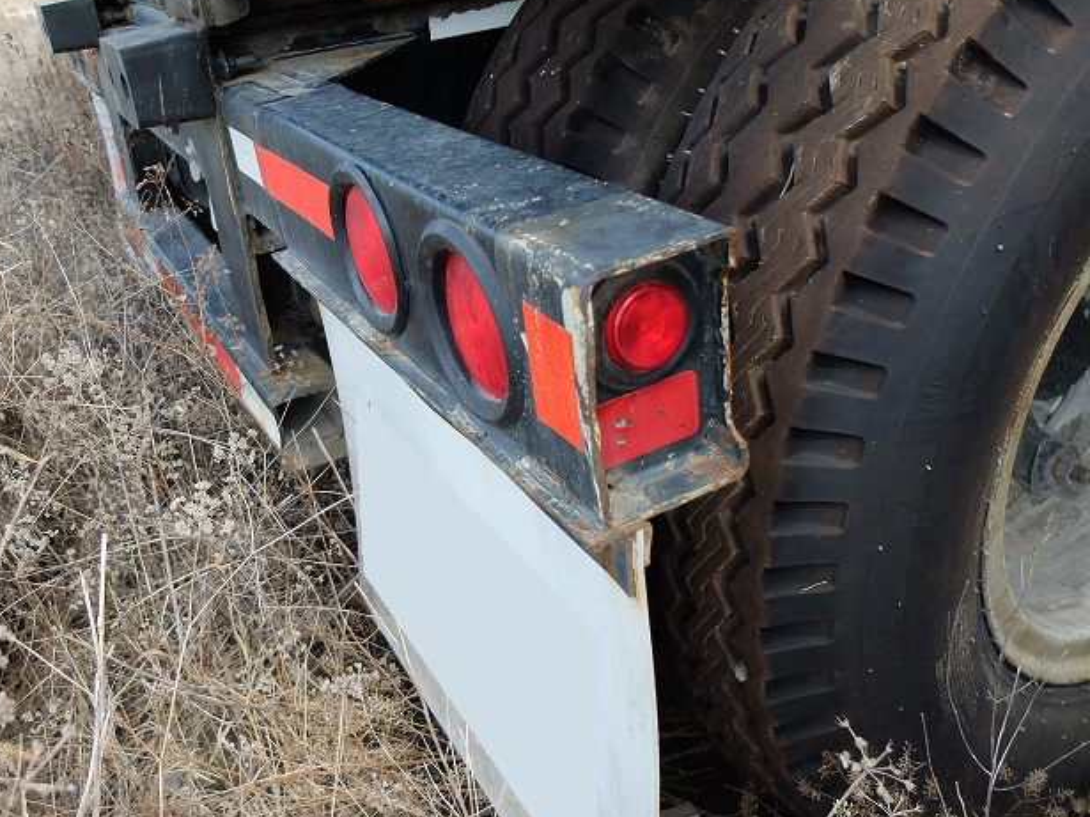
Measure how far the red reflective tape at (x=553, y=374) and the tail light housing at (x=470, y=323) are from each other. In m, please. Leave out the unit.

0.114

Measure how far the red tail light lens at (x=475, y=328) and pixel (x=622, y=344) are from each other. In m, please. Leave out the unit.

0.139

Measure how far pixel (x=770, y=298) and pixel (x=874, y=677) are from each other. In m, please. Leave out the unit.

0.292

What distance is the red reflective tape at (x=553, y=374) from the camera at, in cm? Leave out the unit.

90.5

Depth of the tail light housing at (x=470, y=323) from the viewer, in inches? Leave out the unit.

39.5

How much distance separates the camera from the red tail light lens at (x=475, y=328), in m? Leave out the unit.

1.000

